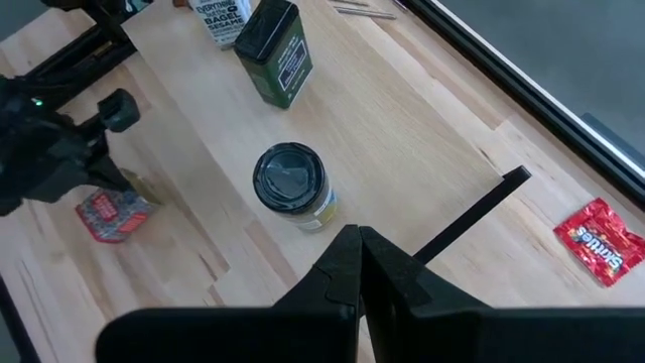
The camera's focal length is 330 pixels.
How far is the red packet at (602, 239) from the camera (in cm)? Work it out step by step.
Physical size ≈ 7.0 cm
Edges: (581, 260), (622, 221)
Size in pixels = √((622 − 581)² + (260 − 221)²) = 57 px
Depth = focal length × physical size ÷ size in pixels = 330 × 7.0 ÷ 57 = 40.5 cm
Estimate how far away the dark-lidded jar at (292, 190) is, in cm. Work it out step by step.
Physical size ≈ 4.1 cm
Edges: (273, 210), (321, 162)
Size in pixels = √((321 − 273)² + (210 − 162)²) = 68 px
Depth = focal length × physical size ÷ size in pixels = 330 × 4.1 ÷ 68 = 19.9 cm
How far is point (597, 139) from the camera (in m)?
0.42
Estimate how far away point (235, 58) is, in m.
0.34
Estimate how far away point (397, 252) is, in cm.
8.4
